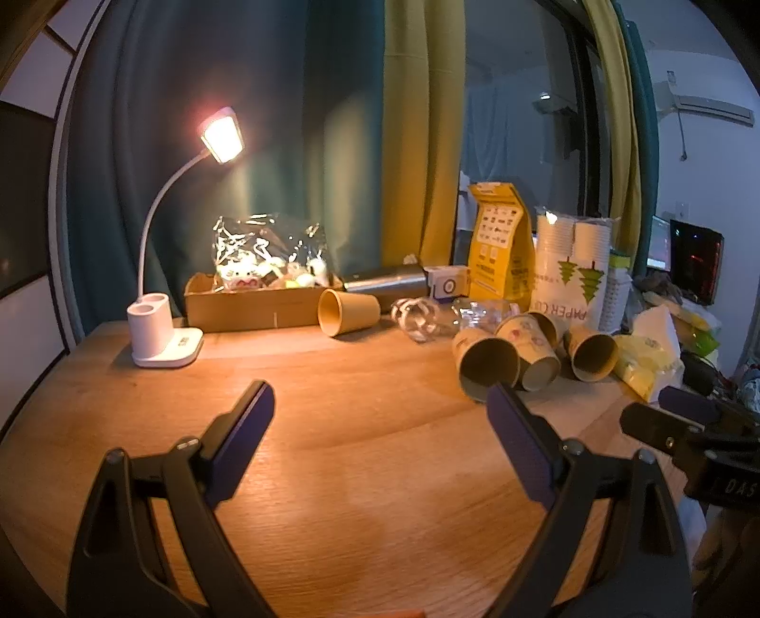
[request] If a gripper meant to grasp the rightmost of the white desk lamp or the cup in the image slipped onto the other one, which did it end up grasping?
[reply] the white desk lamp
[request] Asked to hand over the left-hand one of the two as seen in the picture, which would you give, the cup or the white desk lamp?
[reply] the white desk lamp
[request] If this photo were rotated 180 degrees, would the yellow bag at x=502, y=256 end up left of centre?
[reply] yes
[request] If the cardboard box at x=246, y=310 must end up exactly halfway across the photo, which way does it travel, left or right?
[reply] right
